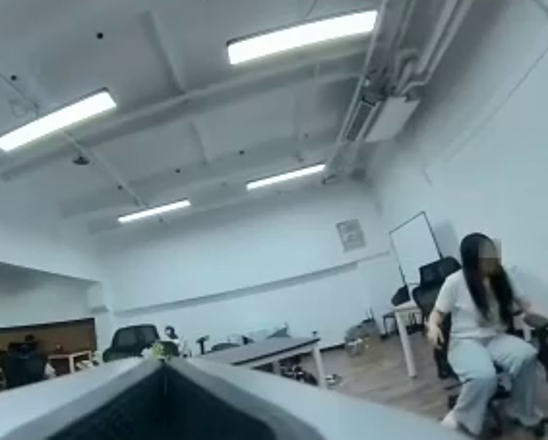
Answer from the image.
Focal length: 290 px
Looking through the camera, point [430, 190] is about 4.1 metres away.
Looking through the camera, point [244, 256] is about 5.4 metres away.
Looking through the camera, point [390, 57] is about 3.2 metres away.
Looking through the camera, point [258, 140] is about 4.4 metres away.
